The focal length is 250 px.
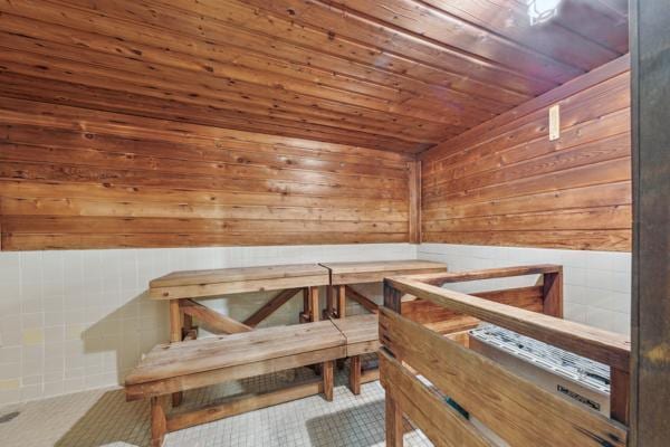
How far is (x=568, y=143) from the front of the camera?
1672 millimetres

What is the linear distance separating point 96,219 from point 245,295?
1338 mm

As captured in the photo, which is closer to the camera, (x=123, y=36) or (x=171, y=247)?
(x=123, y=36)

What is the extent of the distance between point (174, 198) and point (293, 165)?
111 cm

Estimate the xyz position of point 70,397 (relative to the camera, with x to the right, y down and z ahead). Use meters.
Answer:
(-1.99, 1.31, 1.87)

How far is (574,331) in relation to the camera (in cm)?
58

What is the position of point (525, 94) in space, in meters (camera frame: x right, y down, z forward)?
(1.39, -0.94, 1.81)

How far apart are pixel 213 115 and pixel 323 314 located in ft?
6.89

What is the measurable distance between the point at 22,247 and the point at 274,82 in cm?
224

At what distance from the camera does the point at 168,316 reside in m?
2.15

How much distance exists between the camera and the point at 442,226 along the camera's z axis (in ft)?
8.93

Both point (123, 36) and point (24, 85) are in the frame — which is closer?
point (123, 36)

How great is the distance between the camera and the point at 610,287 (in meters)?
1.48

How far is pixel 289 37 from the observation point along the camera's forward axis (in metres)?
1.27

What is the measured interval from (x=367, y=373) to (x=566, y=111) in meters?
2.38

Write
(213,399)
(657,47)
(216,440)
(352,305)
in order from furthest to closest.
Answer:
(352,305) → (213,399) → (216,440) → (657,47)

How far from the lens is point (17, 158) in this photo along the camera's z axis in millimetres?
1829

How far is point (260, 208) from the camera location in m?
2.45

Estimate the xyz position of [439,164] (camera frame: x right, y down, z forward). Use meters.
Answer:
(1.16, -0.65, 2.76)

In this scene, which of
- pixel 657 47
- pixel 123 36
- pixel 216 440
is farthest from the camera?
pixel 216 440

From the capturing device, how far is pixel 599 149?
1.53 m

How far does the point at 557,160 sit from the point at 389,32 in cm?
147

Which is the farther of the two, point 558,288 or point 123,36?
point 558,288
